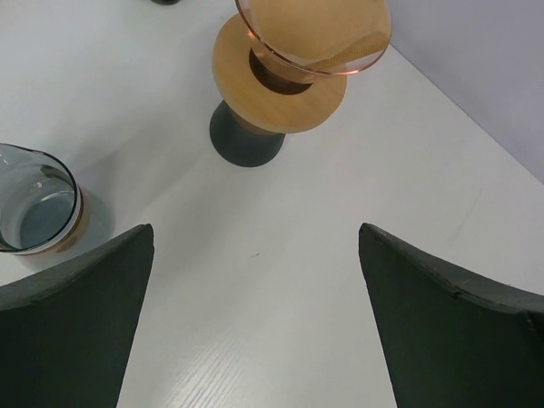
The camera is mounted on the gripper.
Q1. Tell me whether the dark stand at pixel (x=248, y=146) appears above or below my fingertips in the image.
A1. above

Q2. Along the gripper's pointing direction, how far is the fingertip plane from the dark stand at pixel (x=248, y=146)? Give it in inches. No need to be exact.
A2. 8

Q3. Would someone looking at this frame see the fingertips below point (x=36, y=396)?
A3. no

